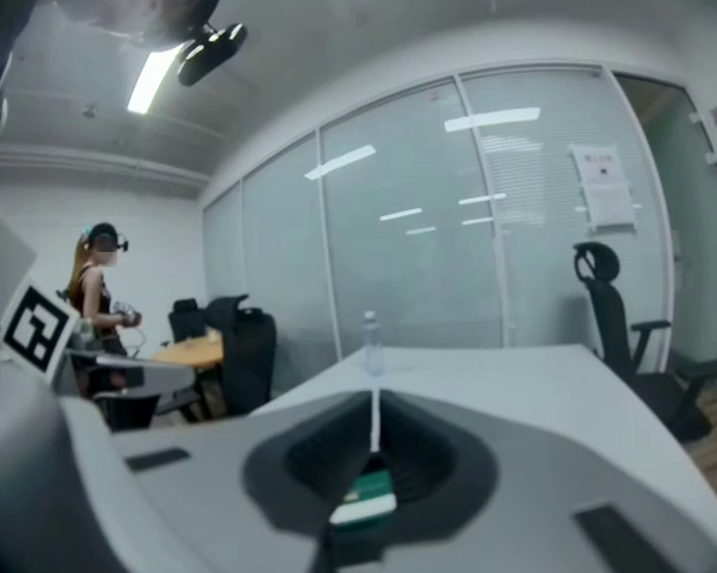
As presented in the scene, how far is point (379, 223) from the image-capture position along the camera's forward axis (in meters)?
1.282

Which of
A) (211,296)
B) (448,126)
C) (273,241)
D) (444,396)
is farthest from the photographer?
(211,296)

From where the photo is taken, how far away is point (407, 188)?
1.175 meters

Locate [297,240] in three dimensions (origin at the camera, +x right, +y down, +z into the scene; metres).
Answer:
(-0.501, -0.376, 1.648)

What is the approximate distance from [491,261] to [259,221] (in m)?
1.970

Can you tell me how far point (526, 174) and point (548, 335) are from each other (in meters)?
0.871

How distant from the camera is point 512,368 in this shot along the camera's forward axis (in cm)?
55.3

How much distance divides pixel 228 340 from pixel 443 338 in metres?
1.164

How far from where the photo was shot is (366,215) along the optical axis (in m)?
1.327

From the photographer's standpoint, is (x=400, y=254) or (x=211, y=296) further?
(x=211, y=296)

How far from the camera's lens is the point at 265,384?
73.0 centimetres

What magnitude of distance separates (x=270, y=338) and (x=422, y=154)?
4.201 ft

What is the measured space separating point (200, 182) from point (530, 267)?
4.020 meters

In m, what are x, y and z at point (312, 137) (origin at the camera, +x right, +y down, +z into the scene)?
(-0.405, -1.265, 1.537)

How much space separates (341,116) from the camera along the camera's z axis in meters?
1.372

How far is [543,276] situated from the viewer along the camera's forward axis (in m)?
0.830

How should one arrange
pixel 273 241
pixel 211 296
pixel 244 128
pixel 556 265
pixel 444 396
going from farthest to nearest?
1. pixel 211 296
2. pixel 244 128
3. pixel 273 241
4. pixel 556 265
5. pixel 444 396

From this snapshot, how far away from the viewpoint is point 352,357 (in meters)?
0.933

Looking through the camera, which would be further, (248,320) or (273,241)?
(273,241)

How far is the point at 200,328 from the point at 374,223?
2.774 m

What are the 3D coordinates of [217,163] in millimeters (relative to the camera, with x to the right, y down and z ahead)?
(-2054, -1778, 2461)

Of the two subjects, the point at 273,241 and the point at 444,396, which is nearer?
the point at 444,396

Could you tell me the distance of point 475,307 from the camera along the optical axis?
1.023 metres
